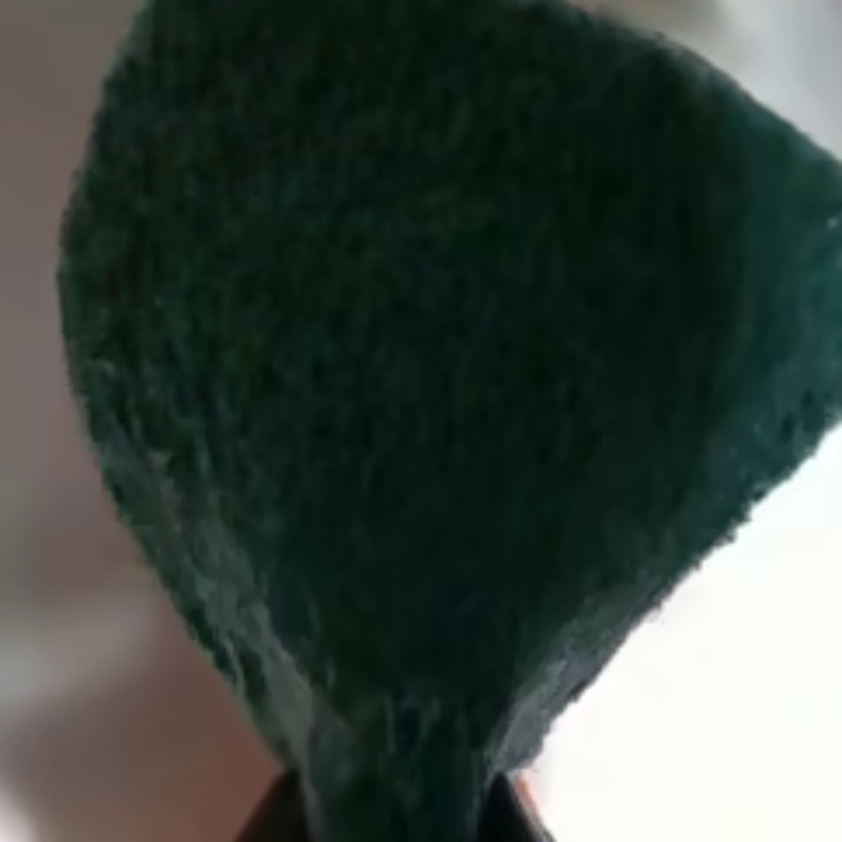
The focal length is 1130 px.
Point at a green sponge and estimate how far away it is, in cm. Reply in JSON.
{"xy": [492, 297], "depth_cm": 7.6}
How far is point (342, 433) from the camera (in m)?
0.075
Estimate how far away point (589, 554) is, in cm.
7.5
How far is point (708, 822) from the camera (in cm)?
14.1
